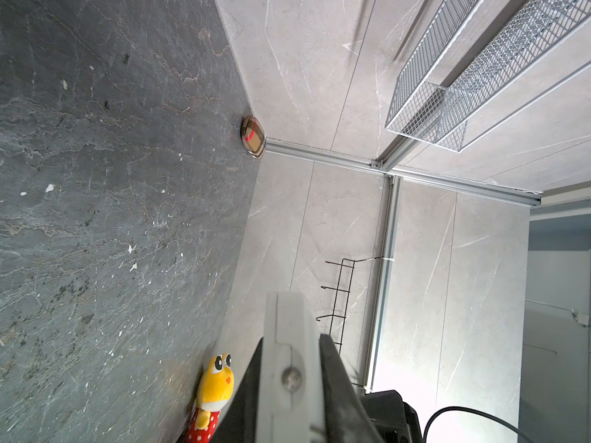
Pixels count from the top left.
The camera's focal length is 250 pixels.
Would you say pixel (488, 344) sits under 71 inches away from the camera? yep
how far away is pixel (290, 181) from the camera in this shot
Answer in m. 0.875
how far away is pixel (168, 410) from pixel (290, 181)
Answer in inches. 25.5
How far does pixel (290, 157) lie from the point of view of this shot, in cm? 88.0
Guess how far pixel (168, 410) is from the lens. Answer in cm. 48.0
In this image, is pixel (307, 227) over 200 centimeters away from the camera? nope
